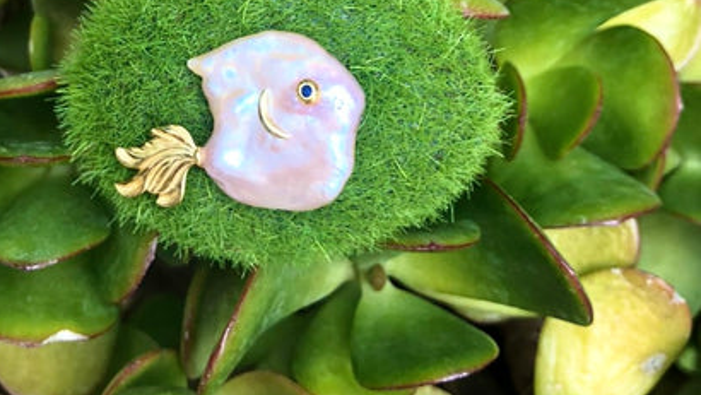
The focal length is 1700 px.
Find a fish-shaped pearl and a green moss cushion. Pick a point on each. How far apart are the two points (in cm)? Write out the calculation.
Fish-shaped pearl: pixel (262, 127), depth ≈ 28.7 cm
Green moss cushion: pixel (306, 0), depth ≈ 29.7 cm
Gap in the image plane ≈ 2.3 cm
Depth gap = 29.7 - 28.7 = 1.0 cm
Total distance = sqrt(gap in the image plane^2 + depth gap^2) = sqrt(2.3^2 + 1.0^2) = 2.5 cm
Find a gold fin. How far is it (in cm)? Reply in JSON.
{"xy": [159, 165], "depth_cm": 29.2}
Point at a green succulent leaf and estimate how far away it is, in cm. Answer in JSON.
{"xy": [493, 274], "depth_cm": 33.5}
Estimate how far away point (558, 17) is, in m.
0.34
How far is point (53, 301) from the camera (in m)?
0.34
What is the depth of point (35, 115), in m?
0.35
